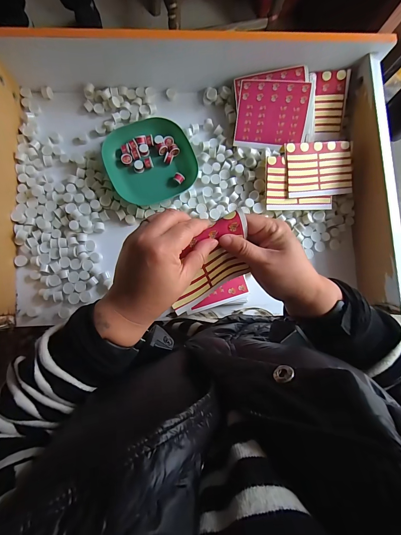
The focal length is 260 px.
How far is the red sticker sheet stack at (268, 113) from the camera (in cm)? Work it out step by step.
Opposite edges: (276, 69), (276, 149)
Real span ≈ 13.0 cm
Span in the image = 149 - 69 = 80 px
Distance from the camera = focal length * real span / span in the image = 260 * 13.0 / 80 = 42.2 cm
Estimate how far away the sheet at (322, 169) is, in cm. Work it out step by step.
Opposite edges: (286, 169), (352, 169)
Real span ≈ 10.6 cm
Span in the image = 352 - 286 = 66 px
Distance from the camera = focal length * real span / span in the image = 260 * 10.6 / 66 = 41.8 cm
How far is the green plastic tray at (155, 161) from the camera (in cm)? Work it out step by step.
Opposite edges: (109, 179), (189, 143)
Real span ≈ 14.2 cm
Span in the image = sqrt((189 - 109)^2 + (179 - 143)^2) = 88 px
Distance from the camera = focal length * real span / span in the image = 260 * 14.2 / 88 = 42.0 cm
